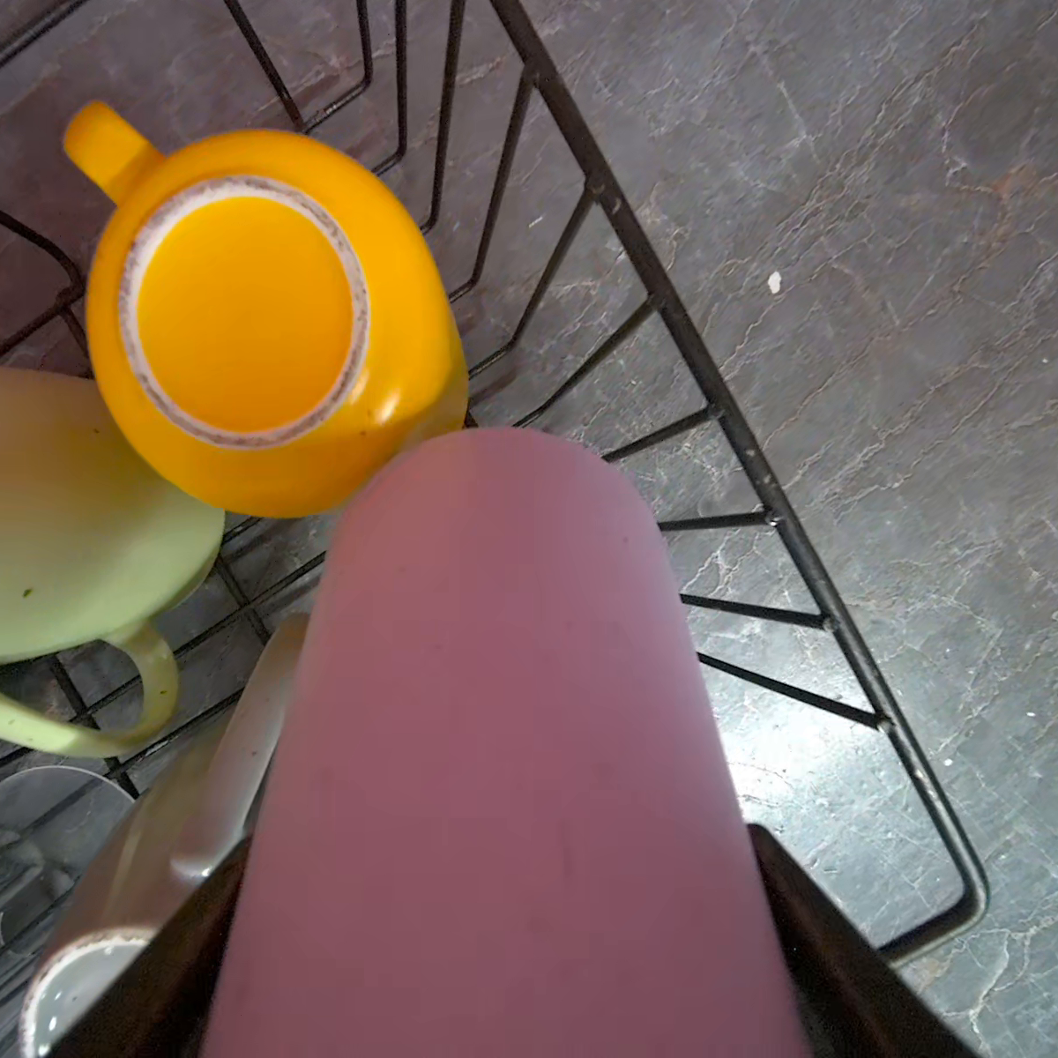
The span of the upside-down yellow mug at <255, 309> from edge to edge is 7.6 cm.
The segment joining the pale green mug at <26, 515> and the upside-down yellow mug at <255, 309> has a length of 7.5 cm.
